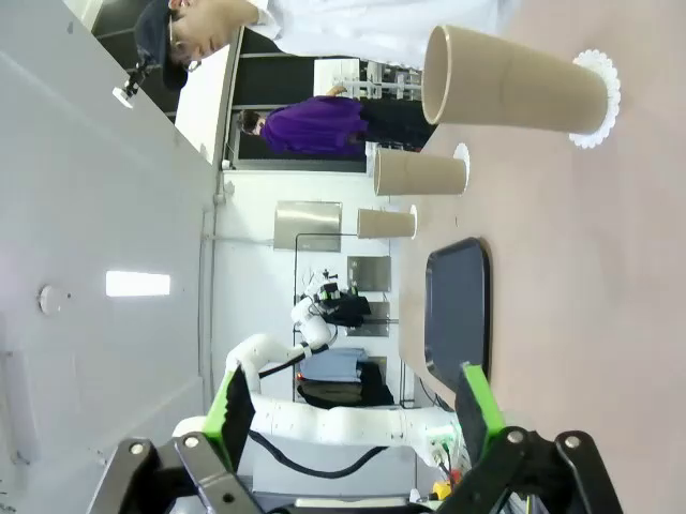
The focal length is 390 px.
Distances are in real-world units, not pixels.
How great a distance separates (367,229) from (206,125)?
12.520ft

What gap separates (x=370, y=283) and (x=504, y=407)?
395.1 centimetres

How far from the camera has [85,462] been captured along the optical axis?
1.807 m

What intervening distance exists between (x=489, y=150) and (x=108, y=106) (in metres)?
2.542

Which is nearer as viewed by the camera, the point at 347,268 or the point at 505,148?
the point at 505,148

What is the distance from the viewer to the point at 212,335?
4322 millimetres

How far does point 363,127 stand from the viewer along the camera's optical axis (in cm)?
238.6

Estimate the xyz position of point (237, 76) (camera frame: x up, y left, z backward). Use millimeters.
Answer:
(2467, 1448, -4452)

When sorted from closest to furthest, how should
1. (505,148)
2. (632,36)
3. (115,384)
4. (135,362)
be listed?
1. (632,36)
2. (505,148)
3. (115,384)
4. (135,362)

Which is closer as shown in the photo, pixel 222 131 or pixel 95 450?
pixel 95 450

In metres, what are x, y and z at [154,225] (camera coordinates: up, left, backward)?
(0.361, 1.644, -2.990)

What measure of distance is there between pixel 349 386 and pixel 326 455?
3.150 feet

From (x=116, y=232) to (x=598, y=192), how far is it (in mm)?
2811

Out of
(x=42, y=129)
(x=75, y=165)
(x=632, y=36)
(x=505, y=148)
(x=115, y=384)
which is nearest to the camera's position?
(x=632, y=36)

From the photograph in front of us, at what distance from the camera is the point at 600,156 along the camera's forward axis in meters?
0.288

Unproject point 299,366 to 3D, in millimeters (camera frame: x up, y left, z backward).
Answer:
(-1122, 573, -4308)

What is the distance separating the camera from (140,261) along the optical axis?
2.787 m

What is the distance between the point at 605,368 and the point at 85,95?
8.618 ft

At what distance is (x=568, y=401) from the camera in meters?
0.329

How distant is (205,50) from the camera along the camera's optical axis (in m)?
0.690

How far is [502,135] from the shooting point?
0.501 m

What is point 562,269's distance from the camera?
359 millimetres
